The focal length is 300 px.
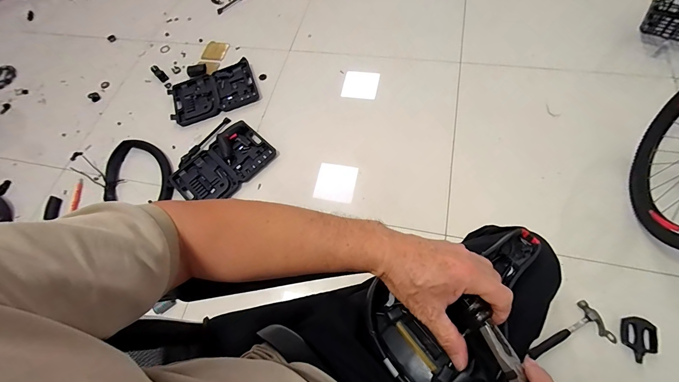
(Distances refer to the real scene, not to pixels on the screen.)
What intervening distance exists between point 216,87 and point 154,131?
347mm

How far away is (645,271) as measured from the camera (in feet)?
2.952

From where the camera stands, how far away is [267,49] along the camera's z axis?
1.493 meters

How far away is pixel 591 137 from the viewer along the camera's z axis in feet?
3.566

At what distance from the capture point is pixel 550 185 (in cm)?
109.0

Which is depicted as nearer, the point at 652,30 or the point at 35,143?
the point at 652,30

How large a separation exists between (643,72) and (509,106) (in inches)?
22.73

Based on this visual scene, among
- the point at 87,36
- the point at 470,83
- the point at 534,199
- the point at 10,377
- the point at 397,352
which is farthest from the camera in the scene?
the point at 87,36

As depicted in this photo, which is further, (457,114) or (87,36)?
(87,36)

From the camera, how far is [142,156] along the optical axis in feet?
4.283

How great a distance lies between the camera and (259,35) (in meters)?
1.530

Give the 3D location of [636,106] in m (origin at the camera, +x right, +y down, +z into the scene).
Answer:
(1.166, -0.331, 1.197)

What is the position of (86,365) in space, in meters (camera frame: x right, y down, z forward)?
(-0.149, 0.103, 0.180)

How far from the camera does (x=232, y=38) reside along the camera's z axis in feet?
5.038

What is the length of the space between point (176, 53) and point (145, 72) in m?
0.176

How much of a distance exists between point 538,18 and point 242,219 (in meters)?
1.716

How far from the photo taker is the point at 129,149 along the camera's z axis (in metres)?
1.291

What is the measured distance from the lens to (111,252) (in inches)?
9.15

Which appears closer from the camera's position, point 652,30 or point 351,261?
point 351,261

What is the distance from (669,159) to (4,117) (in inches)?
106.42

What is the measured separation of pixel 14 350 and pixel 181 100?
4.728 ft

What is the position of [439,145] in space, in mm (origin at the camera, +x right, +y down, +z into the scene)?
(380, -171, 1156)

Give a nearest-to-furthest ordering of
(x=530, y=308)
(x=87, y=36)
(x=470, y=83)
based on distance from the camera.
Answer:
(x=530, y=308)
(x=470, y=83)
(x=87, y=36)
